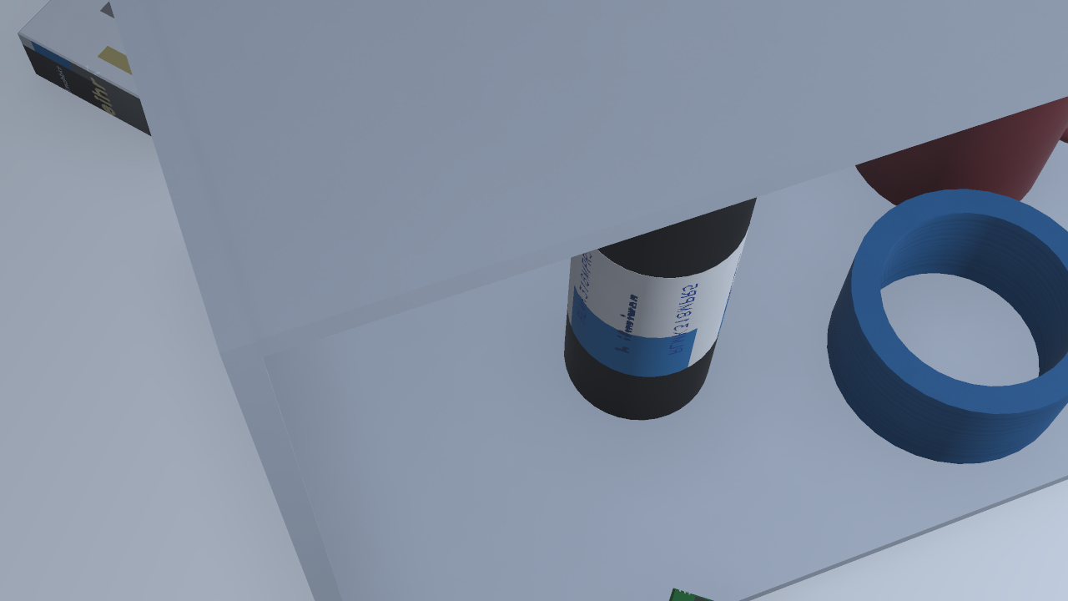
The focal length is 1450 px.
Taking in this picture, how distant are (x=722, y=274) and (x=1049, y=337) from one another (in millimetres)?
173

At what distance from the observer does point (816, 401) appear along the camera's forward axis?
58.5 cm

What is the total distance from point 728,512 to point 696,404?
47mm

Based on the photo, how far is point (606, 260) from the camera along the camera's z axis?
1.589ft

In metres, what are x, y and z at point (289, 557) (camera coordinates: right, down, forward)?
(-0.094, 0.099, 0.557)

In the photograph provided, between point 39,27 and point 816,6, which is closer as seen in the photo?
point 816,6

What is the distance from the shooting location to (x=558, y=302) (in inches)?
23.83

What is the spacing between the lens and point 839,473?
1.871 feet

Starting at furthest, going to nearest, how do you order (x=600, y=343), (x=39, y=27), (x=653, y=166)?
(x=39, y=27), (x=600, y=343), (x=653, y=166)

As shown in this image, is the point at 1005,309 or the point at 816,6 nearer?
the point at 816,6

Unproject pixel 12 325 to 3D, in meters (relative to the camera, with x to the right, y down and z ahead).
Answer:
(-0.217, 0.010, 0.603)

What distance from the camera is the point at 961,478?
57.0cm

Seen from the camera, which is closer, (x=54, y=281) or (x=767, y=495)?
(x=767, y=495)

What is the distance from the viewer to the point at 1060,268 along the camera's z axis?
0.566 m

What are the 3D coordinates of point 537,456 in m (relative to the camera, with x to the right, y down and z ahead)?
(0.001, 0.062, 0.572)

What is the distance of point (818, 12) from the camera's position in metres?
0.285

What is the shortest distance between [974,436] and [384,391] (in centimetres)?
23.1

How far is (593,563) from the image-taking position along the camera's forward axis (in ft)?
1.808

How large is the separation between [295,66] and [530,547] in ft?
1.028

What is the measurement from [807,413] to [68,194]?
332 mm

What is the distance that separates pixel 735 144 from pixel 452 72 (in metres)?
0.055

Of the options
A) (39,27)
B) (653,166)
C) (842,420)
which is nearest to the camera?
(653,166)

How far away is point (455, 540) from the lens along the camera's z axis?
55.4 cm
